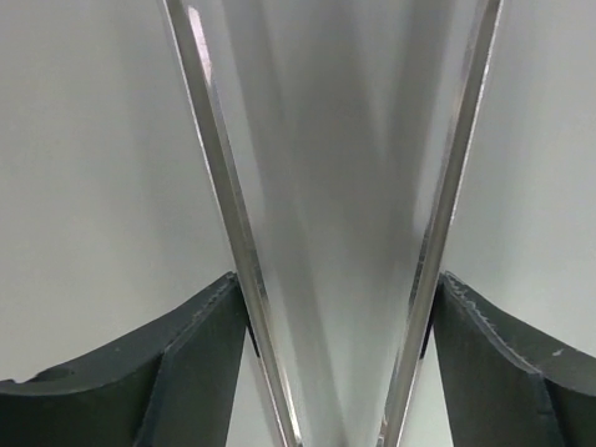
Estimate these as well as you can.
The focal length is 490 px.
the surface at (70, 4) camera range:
13.5 cm
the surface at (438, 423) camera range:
16.7 cm
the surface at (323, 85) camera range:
13.4 cm
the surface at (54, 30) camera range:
13.8 cm
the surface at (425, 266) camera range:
14.4 cm
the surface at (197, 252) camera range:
15.6 cm
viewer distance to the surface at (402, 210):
14.1 cm
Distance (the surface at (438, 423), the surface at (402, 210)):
8.1 cm
